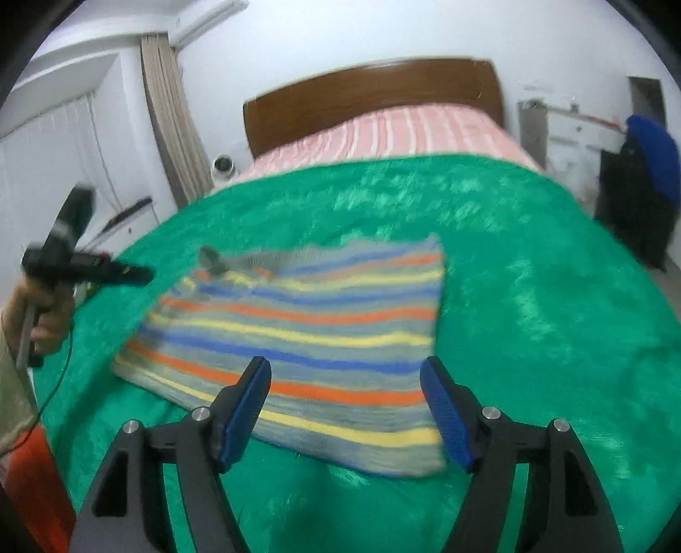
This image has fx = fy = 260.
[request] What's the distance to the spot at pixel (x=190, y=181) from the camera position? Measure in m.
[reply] 2.038 m
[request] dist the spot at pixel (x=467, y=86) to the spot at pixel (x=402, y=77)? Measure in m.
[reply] 0.426 m
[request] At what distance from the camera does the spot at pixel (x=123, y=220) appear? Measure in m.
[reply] 1.615 m
